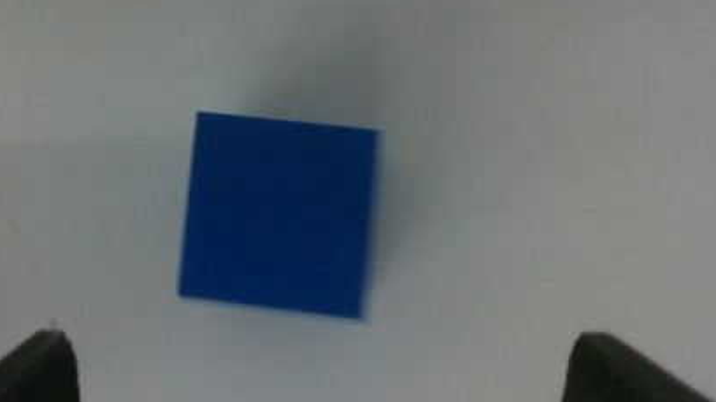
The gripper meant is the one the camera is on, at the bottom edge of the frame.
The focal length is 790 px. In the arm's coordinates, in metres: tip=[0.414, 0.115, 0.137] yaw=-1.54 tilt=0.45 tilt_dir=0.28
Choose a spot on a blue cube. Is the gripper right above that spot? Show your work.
Blue cube: at (283, 172)
Spot straight below the gripper: (340, 330)
Gap right in the picture ≈ -0.015 m
Gap up in the picture ≈ 0.041 m
Picture right, in the arm's axes = (cos(yaw), sin(yaw)) = (cos(-1.54), sin(-1.54)) = (0.031, -1.000)
Picture up, in the arm's axes = (-sin(yaw), cos(yaw)) = (1.000, 0.031)
Move = gap right × picture right + gap up × picture up = -0.015 × (0.031, -1.000) + 0.041 × (1.000, 0.031) = (0.041, 0.016) m
Target = tip + move = (0.414, 0.115) + (0.041, 0.016) = (0.455, 0.131) m
Distance to move = √(0.041² + 0.016²) = 0.044 m
Lined up (within 0.02 m)? 0.044 ≥ 0.02, so no
